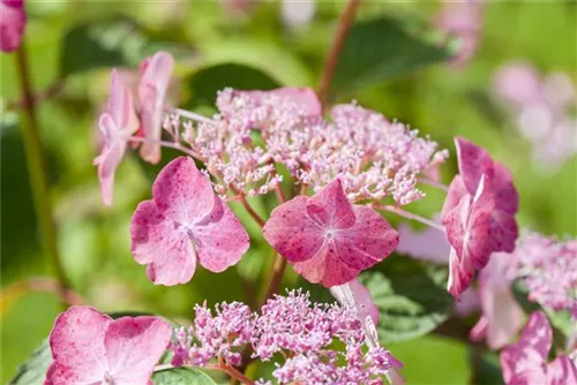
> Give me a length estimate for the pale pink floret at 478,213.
I'd say 1.3 inches.
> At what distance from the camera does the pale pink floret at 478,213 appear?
It's roughly 12.9 inches from the lens.
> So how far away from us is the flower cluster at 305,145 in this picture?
It's about 13.2 inches away.
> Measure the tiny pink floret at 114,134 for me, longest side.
Approximately 1.2 inches.
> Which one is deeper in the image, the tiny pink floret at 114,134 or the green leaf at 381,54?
The green leaf is further away.
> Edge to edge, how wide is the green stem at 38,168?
Around 0.2 inches across.
